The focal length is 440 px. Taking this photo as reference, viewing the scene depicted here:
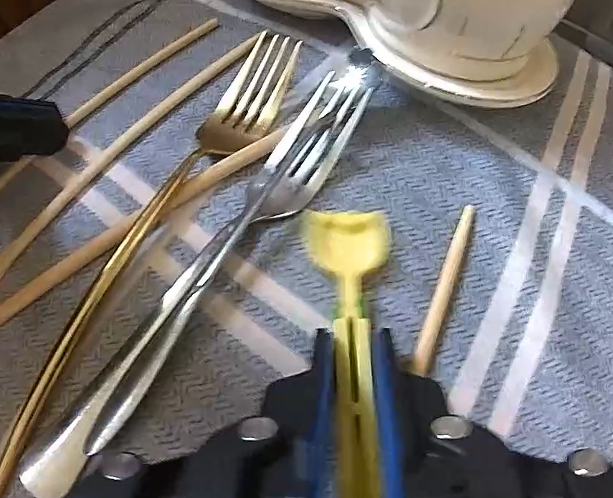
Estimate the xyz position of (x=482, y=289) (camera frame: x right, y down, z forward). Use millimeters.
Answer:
(58, 14, 139)

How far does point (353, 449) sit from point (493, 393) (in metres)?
0.05

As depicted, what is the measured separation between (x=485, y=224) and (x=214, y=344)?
0.10 metres

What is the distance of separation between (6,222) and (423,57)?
18.0cm

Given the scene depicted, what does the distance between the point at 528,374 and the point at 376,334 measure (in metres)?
0.06

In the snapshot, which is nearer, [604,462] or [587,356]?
[604,462]

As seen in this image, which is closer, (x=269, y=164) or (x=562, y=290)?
(x=562, y=290)

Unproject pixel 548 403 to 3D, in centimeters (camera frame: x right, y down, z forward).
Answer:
(7.5, 5.0, 11.8)

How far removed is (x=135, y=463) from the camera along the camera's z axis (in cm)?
7.0

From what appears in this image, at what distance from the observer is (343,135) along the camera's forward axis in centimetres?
16.3

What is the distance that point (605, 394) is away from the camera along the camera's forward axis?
0.387 ft

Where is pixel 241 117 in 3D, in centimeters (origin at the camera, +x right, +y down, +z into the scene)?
(-2.7, -5.4, 17.6)

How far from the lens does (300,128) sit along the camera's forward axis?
0.17 metres

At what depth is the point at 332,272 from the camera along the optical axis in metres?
0.14

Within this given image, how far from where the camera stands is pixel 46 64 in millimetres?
199

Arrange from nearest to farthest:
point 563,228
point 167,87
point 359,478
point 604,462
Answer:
1. point 604,462
2. point 359,478
3. point 563,228
4. point 167,87

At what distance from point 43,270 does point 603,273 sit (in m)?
0.21

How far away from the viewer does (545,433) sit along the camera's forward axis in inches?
4.46

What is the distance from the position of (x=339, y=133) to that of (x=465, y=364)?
0.10m

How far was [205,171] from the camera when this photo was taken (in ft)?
0.53

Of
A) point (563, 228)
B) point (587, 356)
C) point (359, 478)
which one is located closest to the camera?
point (359, 478)

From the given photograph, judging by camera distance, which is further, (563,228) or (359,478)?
(563,228)

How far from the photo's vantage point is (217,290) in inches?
5.44
